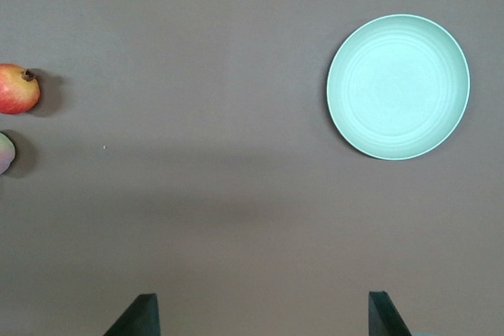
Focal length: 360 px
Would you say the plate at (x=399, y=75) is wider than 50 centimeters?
no
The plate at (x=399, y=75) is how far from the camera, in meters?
0.575 meters
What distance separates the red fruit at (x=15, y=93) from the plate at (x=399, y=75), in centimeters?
60.0 centimeters
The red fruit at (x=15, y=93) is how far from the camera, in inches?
21.4 inches
